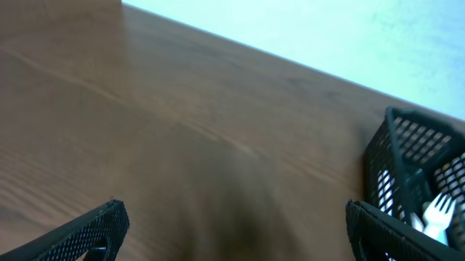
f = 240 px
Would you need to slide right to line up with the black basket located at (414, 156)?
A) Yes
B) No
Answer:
A)
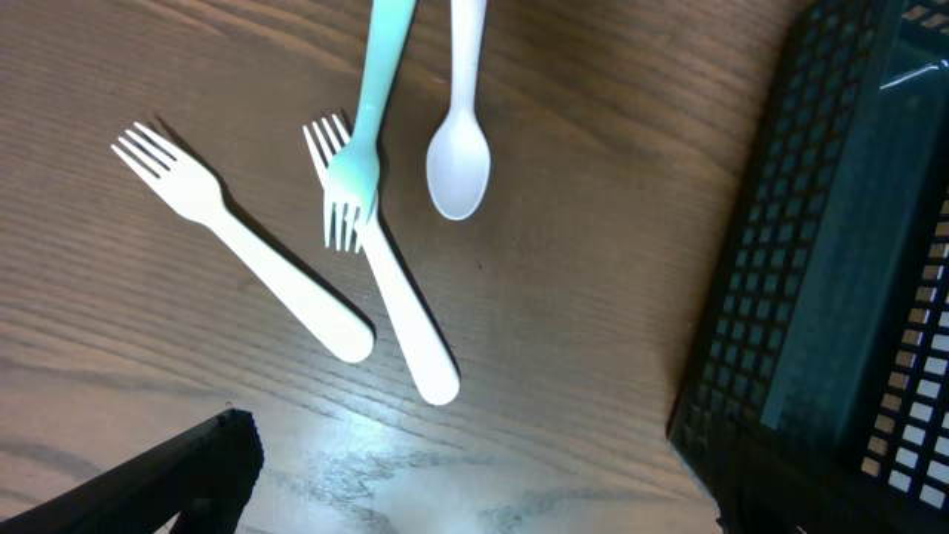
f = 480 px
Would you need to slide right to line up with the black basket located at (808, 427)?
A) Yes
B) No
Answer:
A)
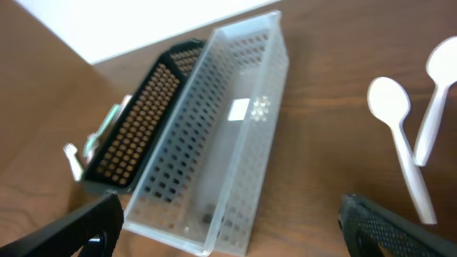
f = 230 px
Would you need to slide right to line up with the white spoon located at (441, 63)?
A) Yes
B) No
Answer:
A)
